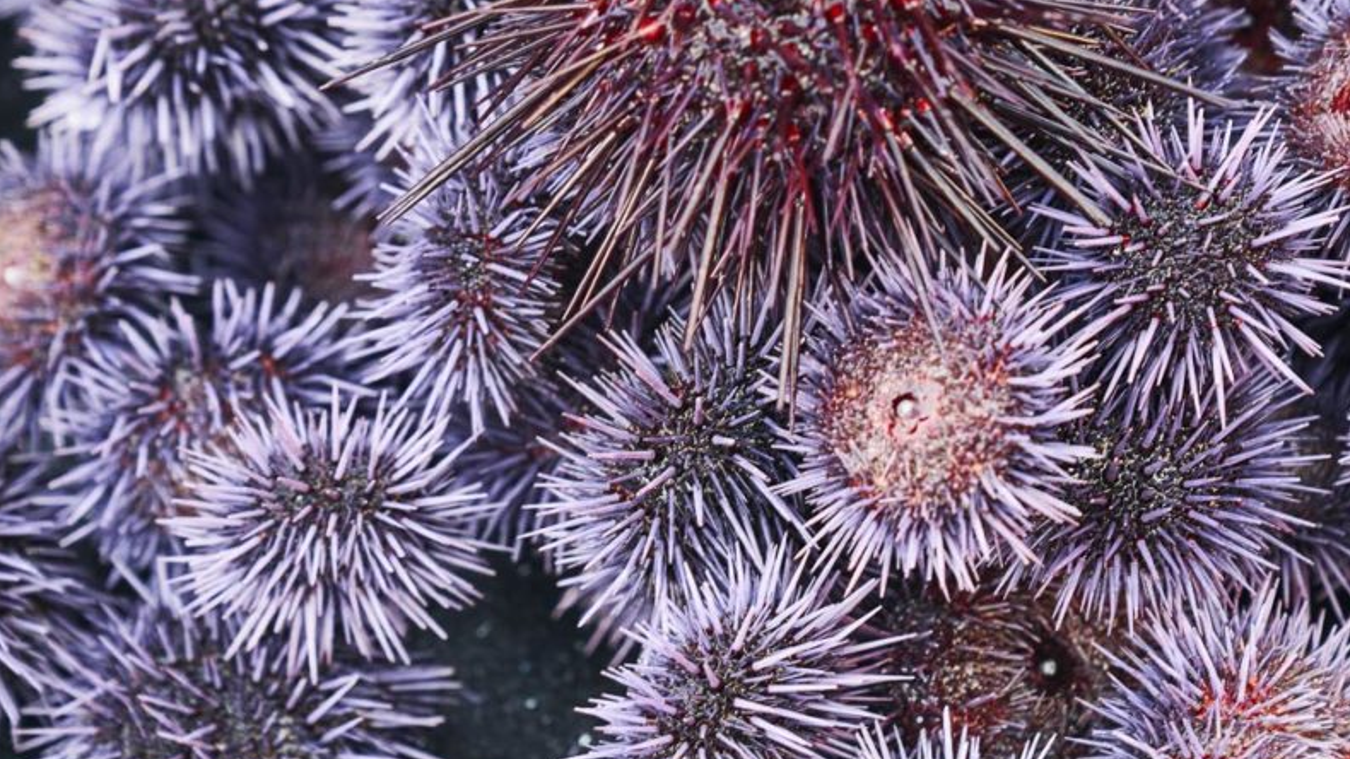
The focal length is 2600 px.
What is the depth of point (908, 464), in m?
0.504
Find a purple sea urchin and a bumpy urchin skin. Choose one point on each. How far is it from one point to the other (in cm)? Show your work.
Purple sea urchin: pixel (935, 419), depth ≈ 50.3 cm
Bumpy urchin skin: pixel (793, 0), depth ≈ 50.4 cm
Offset in the image plane ≈ 8.6 cm
Depth offset = 50.4 - 50.3 = 0.1 cm
Distance = √(offset in the image plane² + depth offset²) = √(8.6² + 0.1²) = 8.6 cm
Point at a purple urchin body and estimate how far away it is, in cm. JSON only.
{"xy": [200, 43], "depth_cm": 58.6}
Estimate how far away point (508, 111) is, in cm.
53.1
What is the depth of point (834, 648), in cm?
53.1
